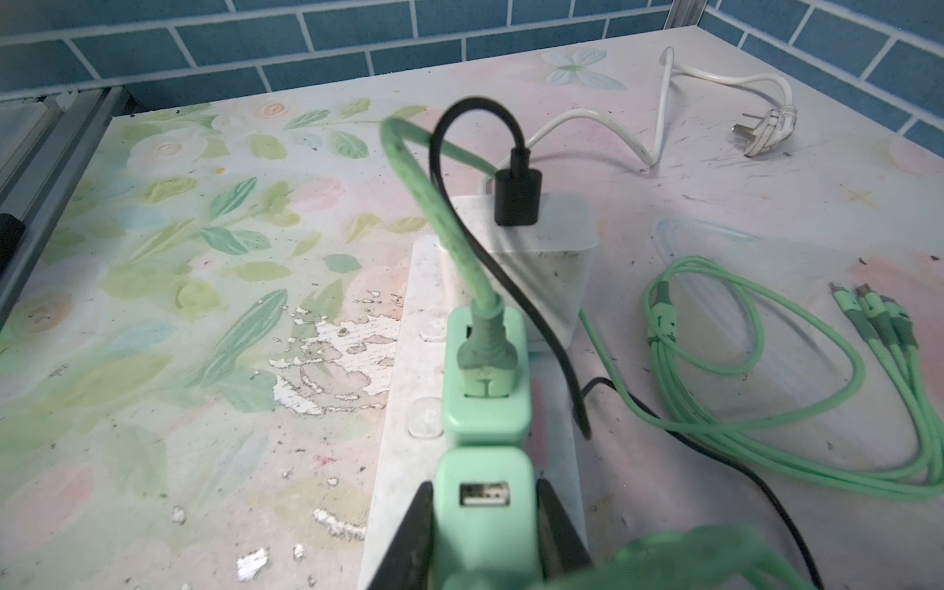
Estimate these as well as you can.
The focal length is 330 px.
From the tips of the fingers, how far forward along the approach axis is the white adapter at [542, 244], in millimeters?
approximately 42 millimeters
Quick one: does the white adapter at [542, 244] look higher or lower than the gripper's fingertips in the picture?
higher
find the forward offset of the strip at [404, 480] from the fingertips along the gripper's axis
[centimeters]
approximately 1.8 centimeters
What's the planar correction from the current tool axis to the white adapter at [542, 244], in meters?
right: 0.021 meters; up: 0.057 meters
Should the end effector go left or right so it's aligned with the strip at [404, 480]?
left
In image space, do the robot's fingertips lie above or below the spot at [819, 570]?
above
